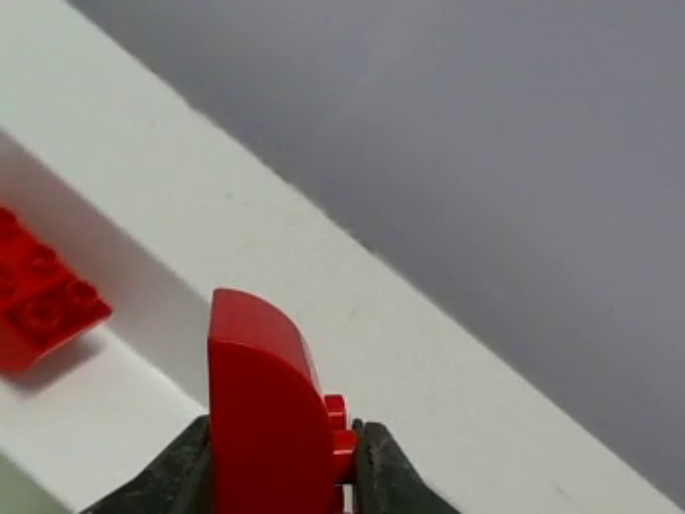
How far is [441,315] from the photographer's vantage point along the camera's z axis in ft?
1.200

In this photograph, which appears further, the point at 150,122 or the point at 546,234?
the point at 546,234

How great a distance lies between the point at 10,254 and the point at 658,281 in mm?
302

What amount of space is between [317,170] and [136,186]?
141 millimetres

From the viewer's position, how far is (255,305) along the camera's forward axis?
0.449ft

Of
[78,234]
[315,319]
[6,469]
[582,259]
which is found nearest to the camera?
[6,469]

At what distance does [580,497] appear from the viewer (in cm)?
32.2

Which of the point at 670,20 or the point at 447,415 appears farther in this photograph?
the point at 670,20

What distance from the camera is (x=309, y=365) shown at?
0.126 metres

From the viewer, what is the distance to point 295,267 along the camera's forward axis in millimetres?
329

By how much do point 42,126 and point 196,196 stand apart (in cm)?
6.5

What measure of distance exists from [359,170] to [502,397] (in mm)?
149

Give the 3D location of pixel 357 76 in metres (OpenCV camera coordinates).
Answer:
(0.007, -0.090, 0.410)

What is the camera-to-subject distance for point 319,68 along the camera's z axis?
1.368ft

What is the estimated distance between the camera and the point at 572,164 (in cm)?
38.7

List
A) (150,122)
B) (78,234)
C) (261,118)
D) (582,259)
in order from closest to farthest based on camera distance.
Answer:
(78,234), (150,122), (582,259), (261,118)

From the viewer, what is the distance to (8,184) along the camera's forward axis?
0.778 ft

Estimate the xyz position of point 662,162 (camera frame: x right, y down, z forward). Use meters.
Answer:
(0.148, -0.043, 0.372)

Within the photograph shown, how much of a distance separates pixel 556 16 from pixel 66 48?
220 mm

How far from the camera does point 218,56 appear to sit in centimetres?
43.5

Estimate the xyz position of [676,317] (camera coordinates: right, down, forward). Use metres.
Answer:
(0.166, 0.031, 0.393)

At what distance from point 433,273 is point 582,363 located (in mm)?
93

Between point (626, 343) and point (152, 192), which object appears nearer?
point (152, 192)
